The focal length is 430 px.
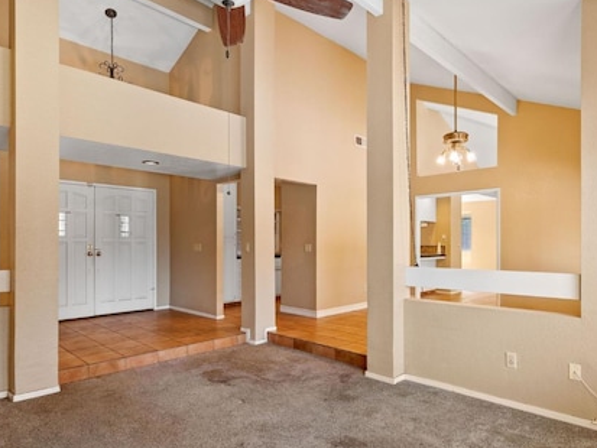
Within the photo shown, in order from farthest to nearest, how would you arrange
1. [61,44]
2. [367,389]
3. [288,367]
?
[61,44] > [288,367] > [367,389]

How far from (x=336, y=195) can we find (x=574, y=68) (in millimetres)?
3564

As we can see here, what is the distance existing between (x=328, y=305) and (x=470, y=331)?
3310mm

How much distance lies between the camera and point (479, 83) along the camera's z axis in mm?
5124

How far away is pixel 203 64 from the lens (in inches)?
258

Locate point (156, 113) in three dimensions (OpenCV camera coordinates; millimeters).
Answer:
(-1485, -1162, 4683)

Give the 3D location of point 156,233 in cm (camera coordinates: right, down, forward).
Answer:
(-234, 17, 729)

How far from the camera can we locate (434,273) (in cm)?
368

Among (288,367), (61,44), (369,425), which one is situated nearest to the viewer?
(369,425)

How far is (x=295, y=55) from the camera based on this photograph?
6244mm

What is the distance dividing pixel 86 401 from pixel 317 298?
3504 millimetres

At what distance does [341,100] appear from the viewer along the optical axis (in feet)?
22.9

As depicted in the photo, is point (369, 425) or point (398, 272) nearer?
point (369, 425)

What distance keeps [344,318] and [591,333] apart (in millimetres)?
3785

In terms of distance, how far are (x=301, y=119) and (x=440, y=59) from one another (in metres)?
2.34

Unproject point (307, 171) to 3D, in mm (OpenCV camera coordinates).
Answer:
(143, -769, 6326)

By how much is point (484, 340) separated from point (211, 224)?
4305 mm

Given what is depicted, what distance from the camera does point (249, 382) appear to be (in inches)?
153

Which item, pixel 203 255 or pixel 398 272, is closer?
pixel 398 272

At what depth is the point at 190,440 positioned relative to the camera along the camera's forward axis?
279 centimetres

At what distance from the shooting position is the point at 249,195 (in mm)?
5410

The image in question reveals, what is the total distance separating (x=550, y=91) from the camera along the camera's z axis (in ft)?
17.2

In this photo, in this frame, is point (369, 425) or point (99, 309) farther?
point (99, 309)
